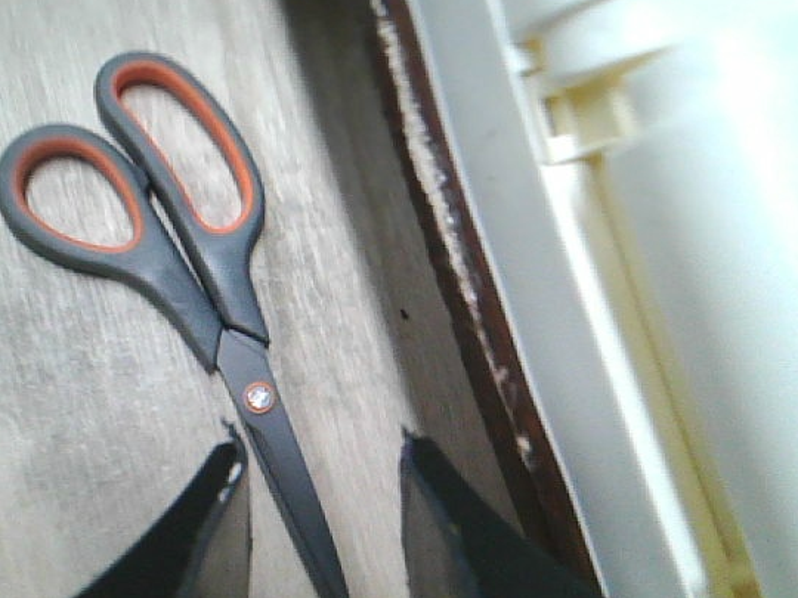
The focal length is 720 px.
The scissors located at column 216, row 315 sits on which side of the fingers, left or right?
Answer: Left.
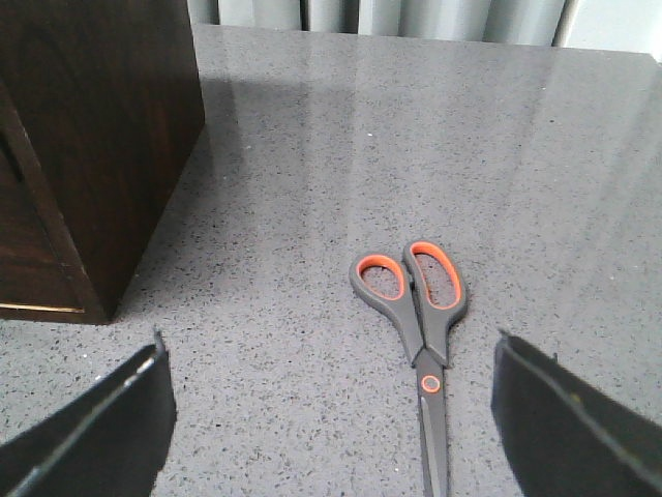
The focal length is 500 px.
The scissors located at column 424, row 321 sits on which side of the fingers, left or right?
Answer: Right.
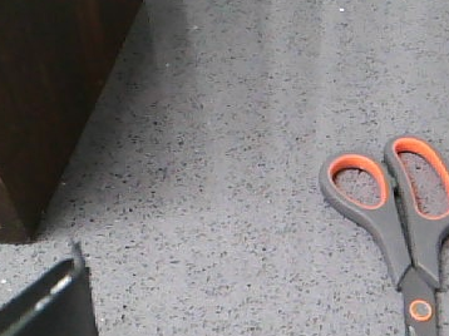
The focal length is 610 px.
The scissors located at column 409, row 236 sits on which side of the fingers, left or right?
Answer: Right.
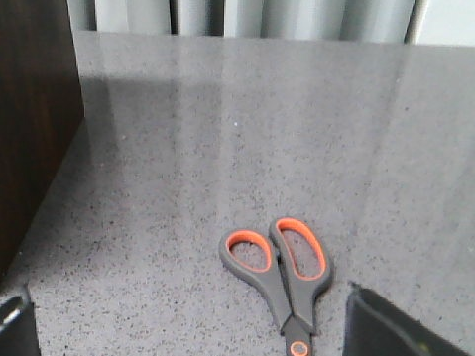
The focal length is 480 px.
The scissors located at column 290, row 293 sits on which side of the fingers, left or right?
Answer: Right.
